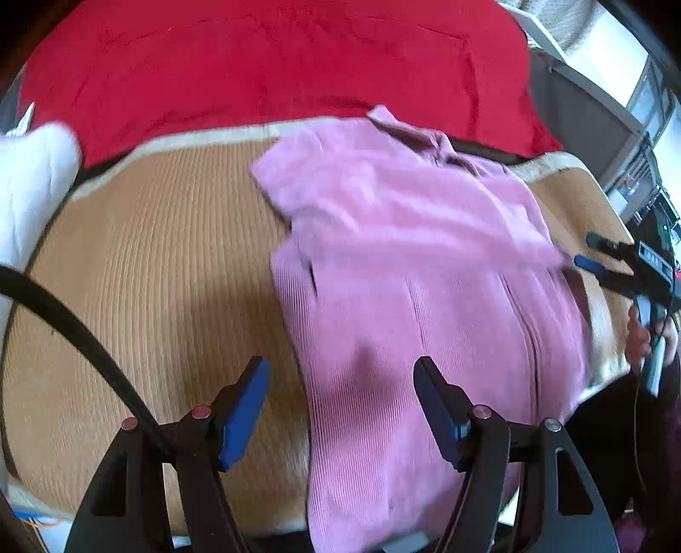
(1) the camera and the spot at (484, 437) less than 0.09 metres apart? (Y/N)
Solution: Y
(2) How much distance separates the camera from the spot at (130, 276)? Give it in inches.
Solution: 5.4 inches.
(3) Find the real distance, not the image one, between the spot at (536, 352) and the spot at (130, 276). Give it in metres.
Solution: About 0.315 metres apart.
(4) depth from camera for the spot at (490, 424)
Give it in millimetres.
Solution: Around 61 millimetres.
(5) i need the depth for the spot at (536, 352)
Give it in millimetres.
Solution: 166 millimetres, roughly.
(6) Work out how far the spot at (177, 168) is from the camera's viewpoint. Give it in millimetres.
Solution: Somewhere near 200 millimetres.
